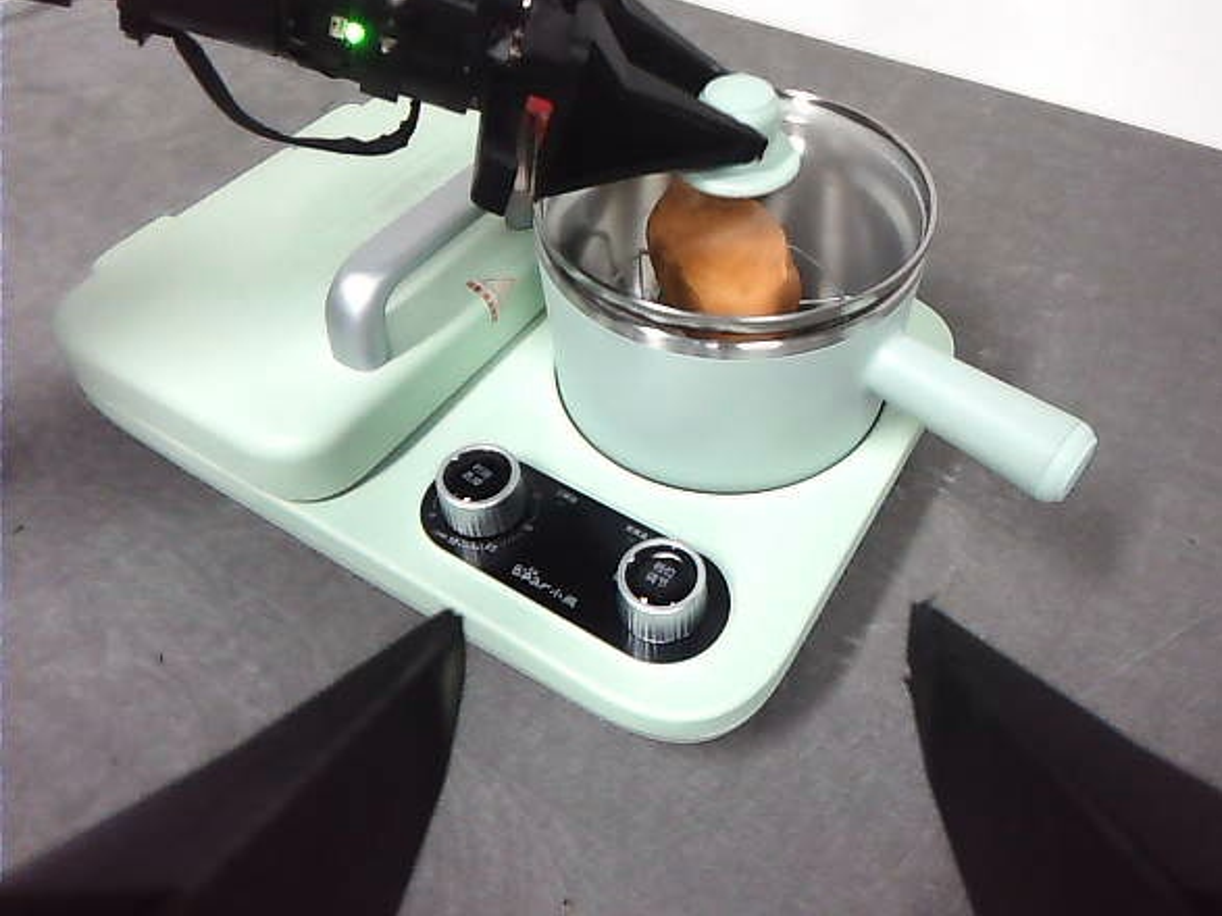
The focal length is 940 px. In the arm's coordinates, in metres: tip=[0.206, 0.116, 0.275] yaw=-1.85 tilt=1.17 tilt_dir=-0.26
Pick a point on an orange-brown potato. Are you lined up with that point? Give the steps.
Orange-brown potato: pixel (719, 250)
Going straight down, the gripper lands: below the image
Gap right in the image ≈ 0.009 m
Gap up in the image ≈ 0.233 m
Image right, in the arm's axes = (cos(yaw), sin(yaw)) = (cos(-1.85), sin(-1.85)) = (-0.276, -0.961)
Image up, in the arm's axes = (-sin(yaw), cos(yaw)) = (0.961, -0.276)
Move = gap right * image right + gap up * image up = 0.009 * (-0.276, -0.961) + 0.233 * (0.961, -0.276) = (0.221, -0.073) m
Target = tip + move = (0.206, 0.116) + (0.221, -0.073) = (0.427, 0.043) m
Length of the move = sqrt(0.221^2 + (-0.073)^2) = 0.233 m
Lined up (within 0.02 m)? 0.233 >= 0.02, so no
